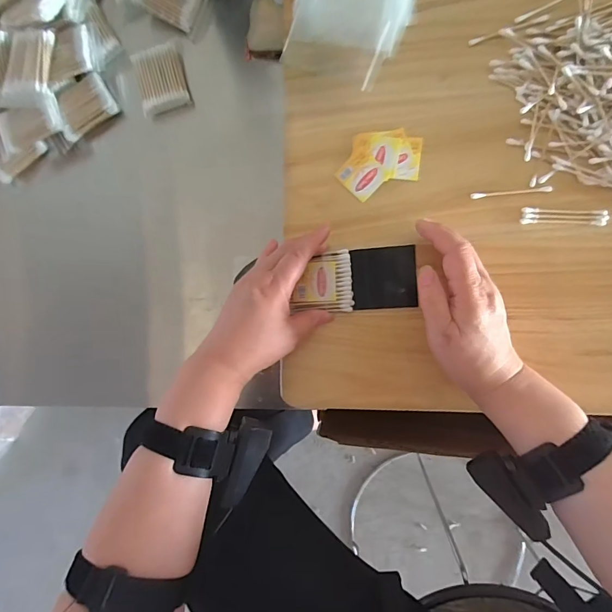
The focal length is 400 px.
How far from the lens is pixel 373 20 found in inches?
15.82

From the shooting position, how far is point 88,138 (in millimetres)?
517

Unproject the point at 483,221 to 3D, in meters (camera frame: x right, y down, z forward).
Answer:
(0.171, -0.081, 0.385)

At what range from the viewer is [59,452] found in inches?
40.67

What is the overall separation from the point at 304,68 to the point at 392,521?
2.797 ft

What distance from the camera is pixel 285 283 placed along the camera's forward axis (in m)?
0.346

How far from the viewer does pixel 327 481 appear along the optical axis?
0.878m

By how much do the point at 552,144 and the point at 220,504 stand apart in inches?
17.26

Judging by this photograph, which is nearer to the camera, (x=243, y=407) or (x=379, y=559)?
(x=243, y=407)

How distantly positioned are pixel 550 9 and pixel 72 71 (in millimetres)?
537

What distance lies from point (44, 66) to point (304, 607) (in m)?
0.722

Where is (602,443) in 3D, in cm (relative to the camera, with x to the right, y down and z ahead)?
(21.2, 9.8, 28.6)

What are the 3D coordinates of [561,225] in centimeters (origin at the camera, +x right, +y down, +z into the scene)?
(23.9, -7.6, 37.5)

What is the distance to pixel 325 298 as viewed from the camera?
0.396 m

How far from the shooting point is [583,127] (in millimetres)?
368

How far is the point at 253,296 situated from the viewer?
1.115ft

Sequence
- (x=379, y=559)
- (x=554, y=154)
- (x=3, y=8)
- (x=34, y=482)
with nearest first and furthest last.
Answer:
1. (x=554, y=154)
2. (x=3, y=8)
3. (x=379, y=559)
4. (x=34, y=482)

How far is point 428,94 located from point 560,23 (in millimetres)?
135

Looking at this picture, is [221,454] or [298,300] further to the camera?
[298,300]

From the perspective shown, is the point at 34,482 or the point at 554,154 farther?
the point at 34,482

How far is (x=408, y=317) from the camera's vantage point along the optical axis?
1.256 ft

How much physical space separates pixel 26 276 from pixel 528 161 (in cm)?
66.2

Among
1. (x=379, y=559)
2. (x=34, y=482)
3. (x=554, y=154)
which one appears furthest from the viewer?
(x=34, y=482)
